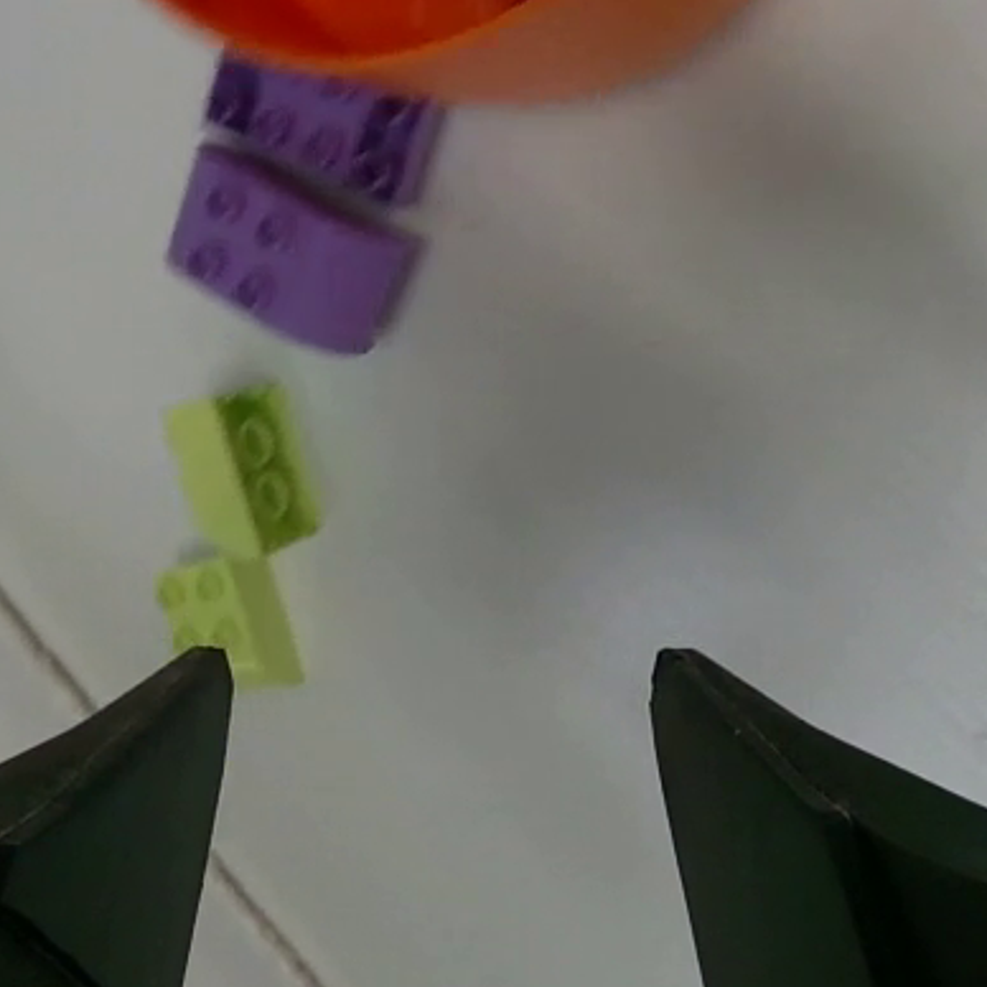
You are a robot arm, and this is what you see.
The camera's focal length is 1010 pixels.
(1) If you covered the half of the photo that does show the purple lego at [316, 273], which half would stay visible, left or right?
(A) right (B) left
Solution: (A)
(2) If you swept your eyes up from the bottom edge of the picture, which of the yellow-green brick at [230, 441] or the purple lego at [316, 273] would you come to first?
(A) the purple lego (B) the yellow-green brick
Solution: (B)
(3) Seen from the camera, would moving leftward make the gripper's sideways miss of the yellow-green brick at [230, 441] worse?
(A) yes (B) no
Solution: (B)
